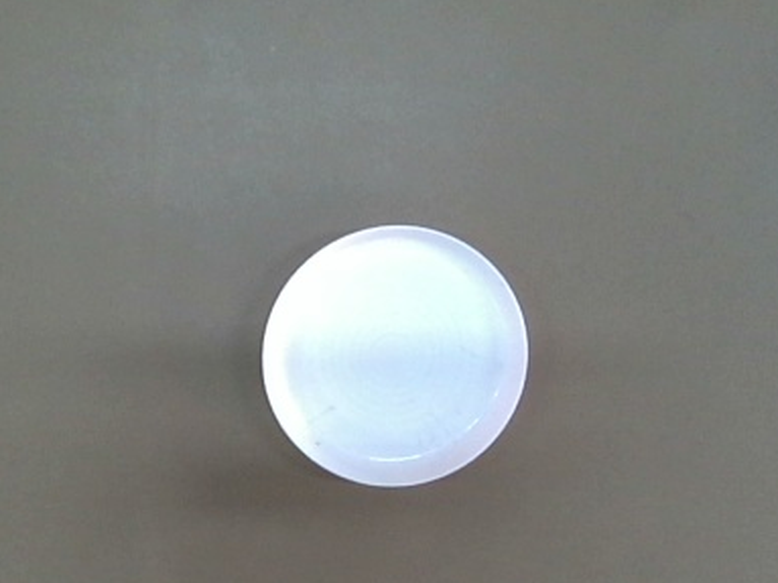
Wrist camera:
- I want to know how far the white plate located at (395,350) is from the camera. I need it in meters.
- Approximately 0.56 meters.
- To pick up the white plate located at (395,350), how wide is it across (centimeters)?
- Around 19 centimeters across.
